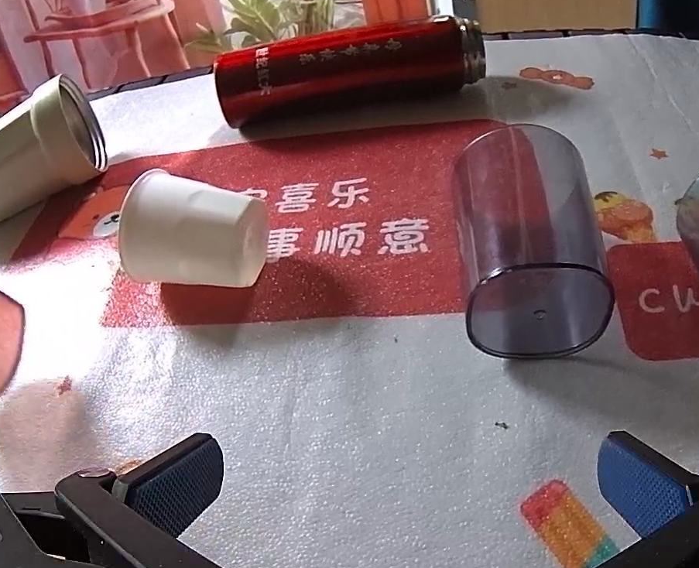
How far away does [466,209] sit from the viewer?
0.818ft

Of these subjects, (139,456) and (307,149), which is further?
(307,149)

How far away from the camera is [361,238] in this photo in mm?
324

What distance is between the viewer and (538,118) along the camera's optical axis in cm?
37.8

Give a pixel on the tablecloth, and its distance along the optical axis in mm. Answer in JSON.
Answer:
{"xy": [360, 418], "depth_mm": 243}

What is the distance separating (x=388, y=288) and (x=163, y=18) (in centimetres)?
95.7

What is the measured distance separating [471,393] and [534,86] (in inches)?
10.93

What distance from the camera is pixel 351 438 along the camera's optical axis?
0.237 metres

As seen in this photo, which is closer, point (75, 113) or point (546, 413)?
point (546, 413)

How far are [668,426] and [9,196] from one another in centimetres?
47.0

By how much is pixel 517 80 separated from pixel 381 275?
0.226 m

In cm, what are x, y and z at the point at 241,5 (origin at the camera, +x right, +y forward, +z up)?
(-20.1, 93.3, 49.1)

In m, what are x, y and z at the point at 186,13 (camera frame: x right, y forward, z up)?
(-0.317, 0.977, 0.506)

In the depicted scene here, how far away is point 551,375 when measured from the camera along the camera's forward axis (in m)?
0.237

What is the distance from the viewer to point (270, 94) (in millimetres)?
401

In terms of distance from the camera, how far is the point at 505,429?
22.5 cm

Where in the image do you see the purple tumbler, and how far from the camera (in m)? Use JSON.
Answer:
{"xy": [535, 261], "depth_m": 0.205}

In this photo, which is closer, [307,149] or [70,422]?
[70,422]

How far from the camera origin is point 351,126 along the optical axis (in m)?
0.412
